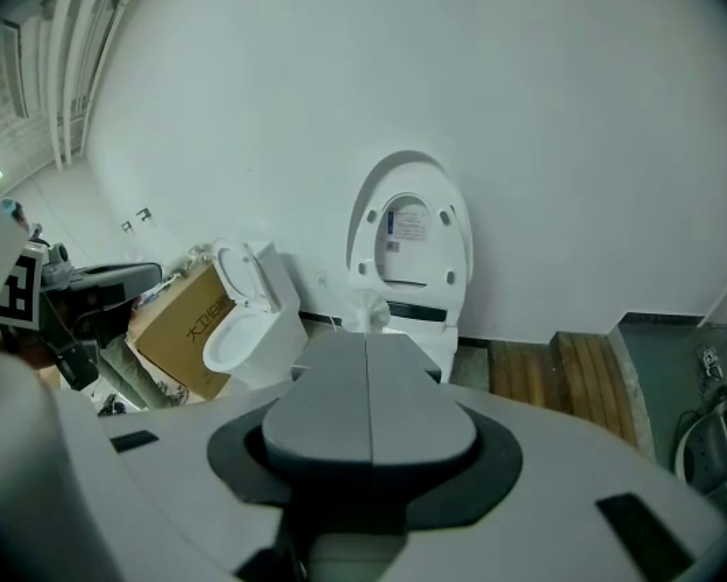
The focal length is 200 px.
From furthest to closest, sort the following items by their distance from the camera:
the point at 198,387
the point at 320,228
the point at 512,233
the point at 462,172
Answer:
the point at 198,387 → the point at 320,228 → the point at 512,233 → the point at 462,172

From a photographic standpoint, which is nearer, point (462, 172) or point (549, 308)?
point (462, 172)

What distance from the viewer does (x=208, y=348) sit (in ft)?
3.048

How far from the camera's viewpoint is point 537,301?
2.531ft

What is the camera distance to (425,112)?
1.546ft

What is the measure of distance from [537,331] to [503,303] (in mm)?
315

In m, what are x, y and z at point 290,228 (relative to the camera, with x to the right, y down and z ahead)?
(-0.358, -0.305, 0.952)

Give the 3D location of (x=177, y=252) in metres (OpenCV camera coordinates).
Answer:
(-1.740, -0.333, 1.529)

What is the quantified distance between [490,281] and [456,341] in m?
0.314

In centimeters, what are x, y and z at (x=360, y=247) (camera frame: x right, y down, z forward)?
(-1.2, -14.8, 68.9)

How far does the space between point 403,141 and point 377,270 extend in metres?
0.438

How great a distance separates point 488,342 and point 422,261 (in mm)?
725

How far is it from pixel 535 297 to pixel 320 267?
3.461ft

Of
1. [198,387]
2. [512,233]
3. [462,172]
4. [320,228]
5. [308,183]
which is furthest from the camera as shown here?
[198,387]

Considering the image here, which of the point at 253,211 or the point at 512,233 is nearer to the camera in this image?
the point at 512,233

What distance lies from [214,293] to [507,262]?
1.519 metres

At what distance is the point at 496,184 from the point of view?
1.782ft

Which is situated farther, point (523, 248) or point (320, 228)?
point (320, 228)

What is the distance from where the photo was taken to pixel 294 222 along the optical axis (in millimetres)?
919

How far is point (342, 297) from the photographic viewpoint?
1.185 metres

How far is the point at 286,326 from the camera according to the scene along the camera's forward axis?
1105mm

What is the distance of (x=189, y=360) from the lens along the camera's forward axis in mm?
956

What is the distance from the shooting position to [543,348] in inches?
35.59
